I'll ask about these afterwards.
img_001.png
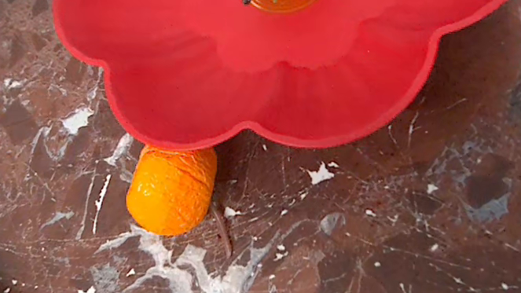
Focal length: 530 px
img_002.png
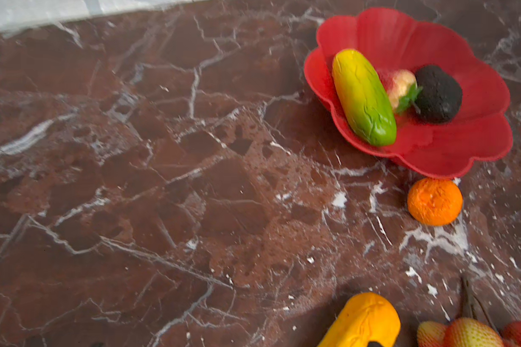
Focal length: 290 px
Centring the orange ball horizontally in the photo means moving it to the left.
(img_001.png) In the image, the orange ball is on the left.
